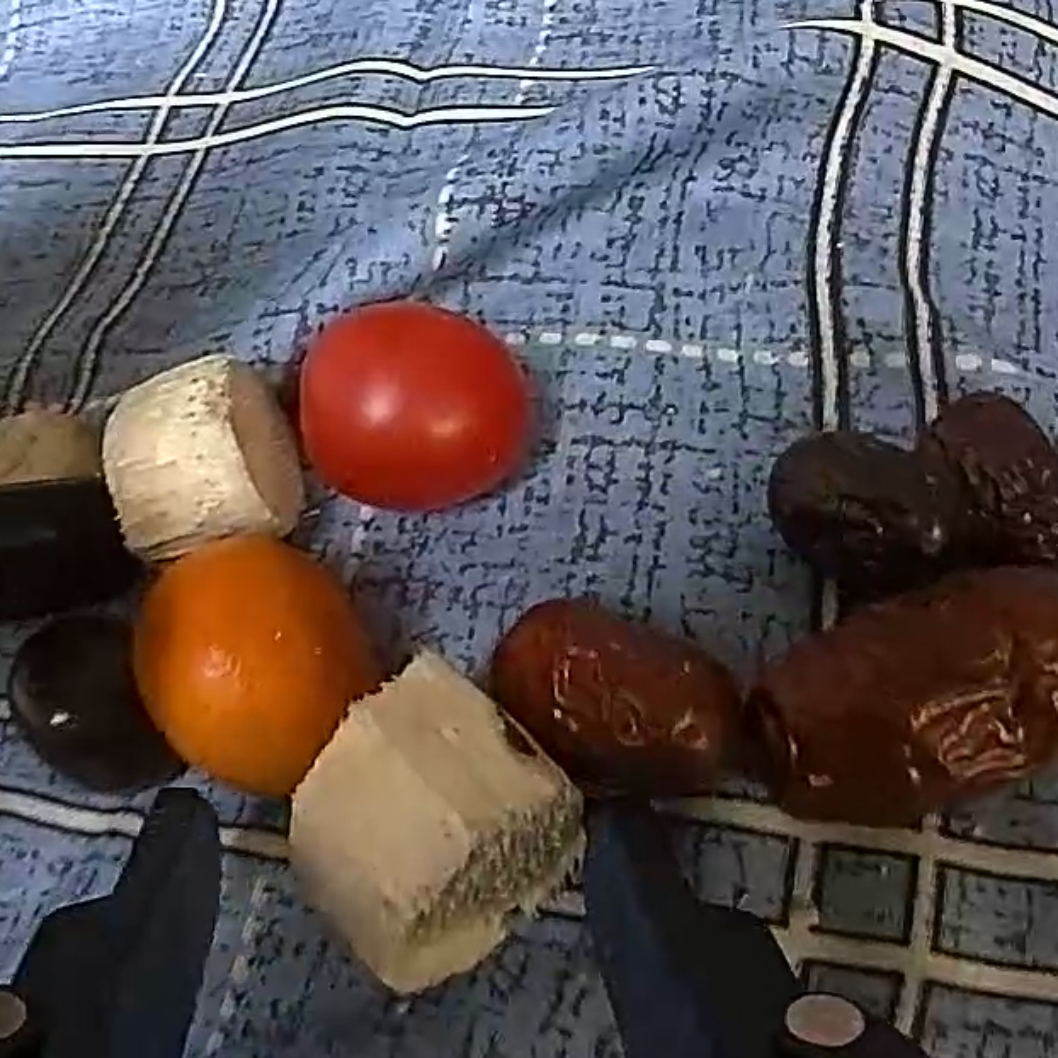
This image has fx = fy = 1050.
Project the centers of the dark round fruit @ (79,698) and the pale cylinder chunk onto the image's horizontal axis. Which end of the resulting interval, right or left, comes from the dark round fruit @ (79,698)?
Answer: left
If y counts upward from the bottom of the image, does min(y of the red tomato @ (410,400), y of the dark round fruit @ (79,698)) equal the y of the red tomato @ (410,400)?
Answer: no
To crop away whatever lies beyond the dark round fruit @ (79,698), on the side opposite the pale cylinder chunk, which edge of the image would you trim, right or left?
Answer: left
